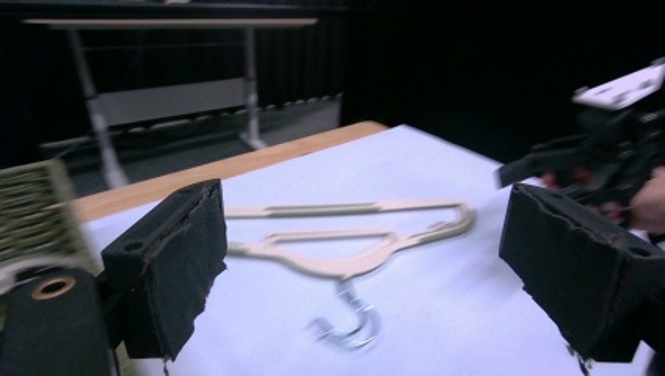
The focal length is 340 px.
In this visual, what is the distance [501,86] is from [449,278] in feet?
3.248

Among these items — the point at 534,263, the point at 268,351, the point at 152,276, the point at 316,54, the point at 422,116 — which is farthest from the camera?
the point at 316,54

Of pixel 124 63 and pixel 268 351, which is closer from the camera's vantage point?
pixel 268 351

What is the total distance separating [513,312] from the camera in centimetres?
34.3

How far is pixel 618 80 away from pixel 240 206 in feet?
1.469

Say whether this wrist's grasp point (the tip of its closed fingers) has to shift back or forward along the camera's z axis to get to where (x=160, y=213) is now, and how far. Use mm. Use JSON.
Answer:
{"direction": "back", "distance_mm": 35}

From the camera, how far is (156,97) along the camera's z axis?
164.8cm

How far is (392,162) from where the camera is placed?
612 millimetres

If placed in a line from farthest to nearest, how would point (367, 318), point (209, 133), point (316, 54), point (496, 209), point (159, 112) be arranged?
point (316, 54)
point (209, 133)
point (159, 112)
point (496, 209)
point (367, 318)

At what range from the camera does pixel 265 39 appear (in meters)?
2.312

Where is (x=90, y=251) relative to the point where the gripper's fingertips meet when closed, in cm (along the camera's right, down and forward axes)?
(-15.5, 3.0, 9.0)

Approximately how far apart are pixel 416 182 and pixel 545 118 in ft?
2.370

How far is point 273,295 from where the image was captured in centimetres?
33.6

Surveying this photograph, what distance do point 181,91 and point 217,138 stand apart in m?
0.437

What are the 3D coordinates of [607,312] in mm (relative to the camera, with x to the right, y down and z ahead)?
(54, 24, 67)

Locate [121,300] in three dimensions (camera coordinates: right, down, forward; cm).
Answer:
(-4.1, 2.2, 6.5)

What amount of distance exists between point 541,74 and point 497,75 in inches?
5.69

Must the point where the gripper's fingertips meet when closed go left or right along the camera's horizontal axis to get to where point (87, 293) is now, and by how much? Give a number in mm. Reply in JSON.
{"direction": "left", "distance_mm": 53}

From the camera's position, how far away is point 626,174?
0.304 m

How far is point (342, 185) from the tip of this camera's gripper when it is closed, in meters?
0.414

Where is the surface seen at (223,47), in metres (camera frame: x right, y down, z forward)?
(-0.670, -0.866, 2.084)

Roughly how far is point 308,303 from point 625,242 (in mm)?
294

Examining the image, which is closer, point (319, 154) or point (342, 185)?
point (342, 185)

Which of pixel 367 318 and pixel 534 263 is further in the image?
pixel 367 318

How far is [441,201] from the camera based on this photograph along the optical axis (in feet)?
1.667

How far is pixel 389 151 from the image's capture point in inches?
25.56

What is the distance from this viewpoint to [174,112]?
1734 mm
